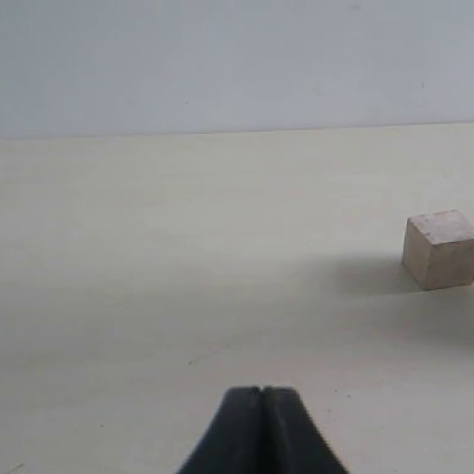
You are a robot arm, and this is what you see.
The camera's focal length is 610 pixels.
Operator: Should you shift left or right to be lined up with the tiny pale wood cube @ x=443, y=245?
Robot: It's right for the tiny pale wood cube @ x=443, y=245.
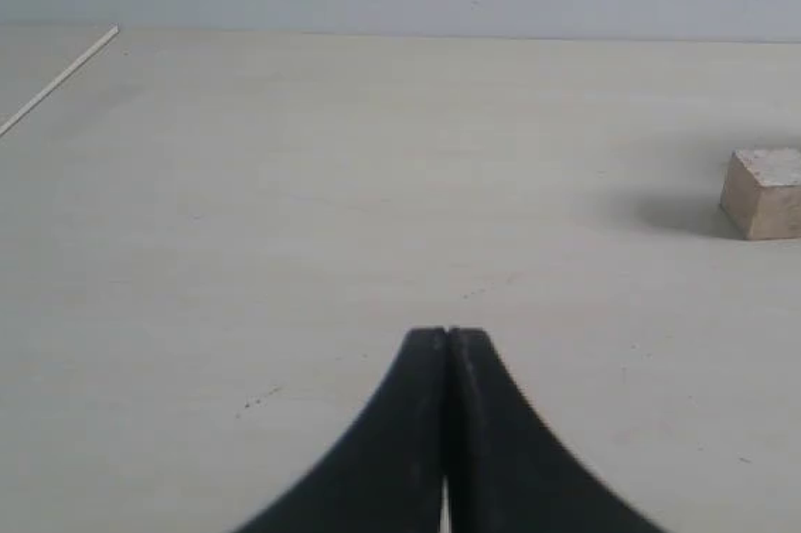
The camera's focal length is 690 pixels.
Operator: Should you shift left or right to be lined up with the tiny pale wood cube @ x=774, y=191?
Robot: It's right for the tiny pale wood cube @ x=774, y=191.
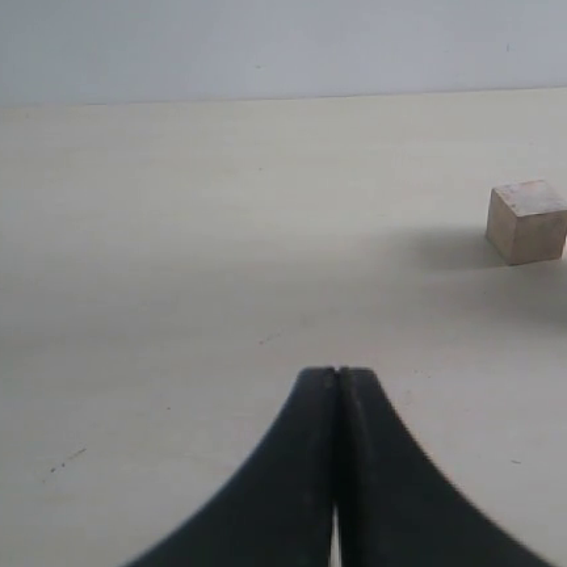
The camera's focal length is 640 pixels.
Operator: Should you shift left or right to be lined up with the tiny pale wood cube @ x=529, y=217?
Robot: It's right for the tiny pale wood cube @ x=529, y=217.
